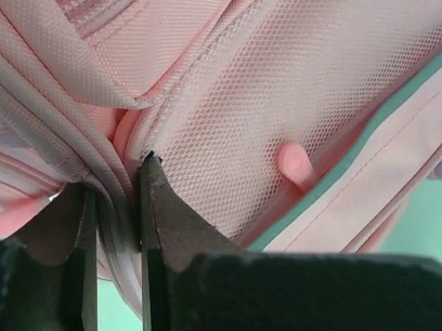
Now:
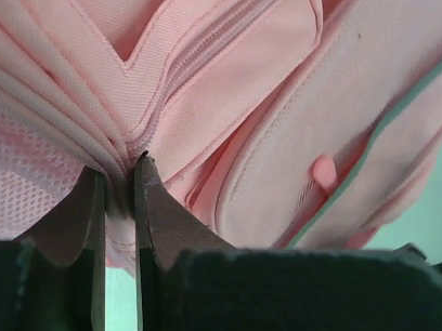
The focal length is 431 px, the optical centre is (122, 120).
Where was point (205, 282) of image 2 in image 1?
on the gripper
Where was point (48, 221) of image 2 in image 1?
on the gripper
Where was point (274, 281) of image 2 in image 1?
on the gripper
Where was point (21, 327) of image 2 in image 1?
on the gripper
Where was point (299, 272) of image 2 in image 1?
on the gripper
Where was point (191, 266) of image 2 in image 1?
on the gripper
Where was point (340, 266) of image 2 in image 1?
on the gripper
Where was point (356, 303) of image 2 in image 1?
on the gripper
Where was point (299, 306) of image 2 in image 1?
on the gripper
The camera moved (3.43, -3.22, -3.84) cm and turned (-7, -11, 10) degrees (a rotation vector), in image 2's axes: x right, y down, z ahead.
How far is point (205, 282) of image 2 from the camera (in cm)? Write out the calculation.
Same point in image 1: it moves with the camera, so can't triangulate
Depth by eye: about 3.4 cm
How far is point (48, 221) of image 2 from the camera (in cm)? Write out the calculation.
Same point in image 1: it moves with the camera, so can't triangulate
Depth by eye: about 9.1 cm
